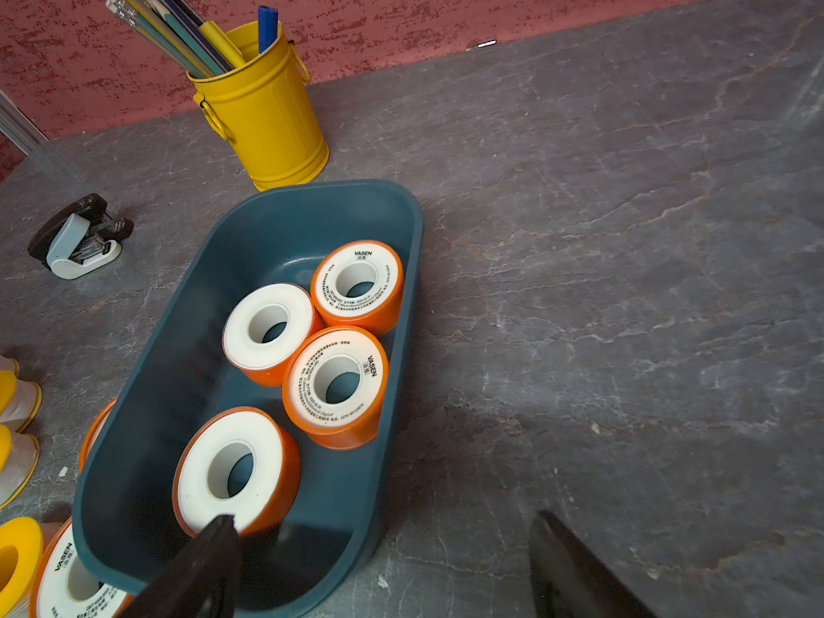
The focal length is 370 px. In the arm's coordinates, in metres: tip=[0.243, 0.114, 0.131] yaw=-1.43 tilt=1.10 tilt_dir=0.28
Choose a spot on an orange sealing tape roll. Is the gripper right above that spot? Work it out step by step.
Orange sealing tape roll: pixel (360, 263)
Going straight down, the gripper lands at: (442, 574)
Error right in the picture ~ -0.040 m
Error up in the picture ~ 0.183 m
Picture right, in the arm's axes = (cos(yaw), sin(yaw)) = (cos(-1.43), sin(-1.43)) = (0.140, -0.990)
Picture up, in the arm's axes = (-sin(yaw), cos(yaw)) = (0.990, 0.140)
Move = error right * picture right + error up * picture up = -0.040 * (0.140, -0.990) + 0.183 * (0.990, 0.140) = (0.176, 0.065) m
New position = tip + move = (0.243, 0.114) + (0.176, 0.065) = (0.419, 0.179) m
Length of the move = sqrt(0.176**2 + 0.065**2) = 0.188 m
Lined up (within 0.02 m)? 0.188 >= 0.02, so no
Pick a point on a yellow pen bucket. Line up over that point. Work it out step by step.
Yellow pen bucket: pixel (254, 102)
Going straight down, the gripper lands at: (442, 574)
Error right in the picture ~ -0.122 m
Error up in the picture ~ 0.323 m
Picture right, in the arm's axes = (cos(yaw), sin(yaw)) = (cos(-1.43), sin(-1.43)) = (0.140, -0.990)
Picture up, in the arm's axes = (-sin(yaw), cos(yaw)) = (0.990, 0.140)
Move = error right * picture right + error up * picture up = -0.122 * (0.140, -0.990) + 0.323 * (0.990, 0.140) = (0.303, 0.166) m
New position = tip + move = (0.243, 0.114) + (0.303, 0.166) = (0.546, 0.280) m
Length of the move = sqrt(0.303**2 + 0.166**2) = 0.345 m
Lined up to begin with (within 0.02 m)? 0.345 >= 0.02, so no
